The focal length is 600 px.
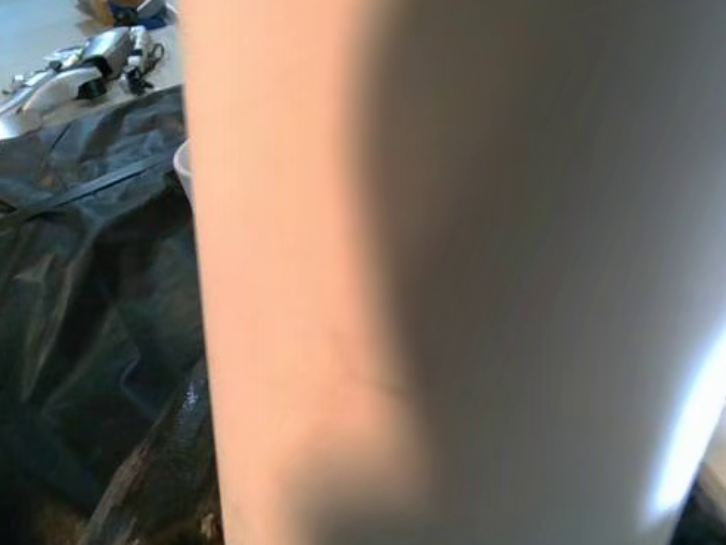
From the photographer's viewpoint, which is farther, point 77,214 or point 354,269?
point 77,214

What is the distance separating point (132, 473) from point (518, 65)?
0.054 metres

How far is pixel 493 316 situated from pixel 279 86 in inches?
0.96

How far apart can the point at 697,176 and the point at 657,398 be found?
20mm

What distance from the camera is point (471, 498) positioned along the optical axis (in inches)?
2.18

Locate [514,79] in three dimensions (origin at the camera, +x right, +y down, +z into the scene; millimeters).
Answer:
(10, -13, 42)

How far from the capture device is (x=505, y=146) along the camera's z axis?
44 mm

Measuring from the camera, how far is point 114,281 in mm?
264

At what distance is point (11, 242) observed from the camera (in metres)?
0.296

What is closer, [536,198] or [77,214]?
[536,198]

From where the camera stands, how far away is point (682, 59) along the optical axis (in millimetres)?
42

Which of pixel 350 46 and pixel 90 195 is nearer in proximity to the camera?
pixel 350 46

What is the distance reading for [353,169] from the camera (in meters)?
0.045

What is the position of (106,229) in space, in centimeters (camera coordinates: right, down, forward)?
(-12.5, -2.1, 28.5)

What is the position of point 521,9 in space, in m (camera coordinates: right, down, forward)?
(0.010, -0.017, 0.040)

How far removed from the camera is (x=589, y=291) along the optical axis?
4.8 cm

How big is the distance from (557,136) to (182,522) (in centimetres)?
4.9

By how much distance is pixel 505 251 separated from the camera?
4.6 cm

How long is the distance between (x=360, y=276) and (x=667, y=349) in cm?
2.7

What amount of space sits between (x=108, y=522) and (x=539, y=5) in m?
0.060

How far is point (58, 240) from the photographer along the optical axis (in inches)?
11.46
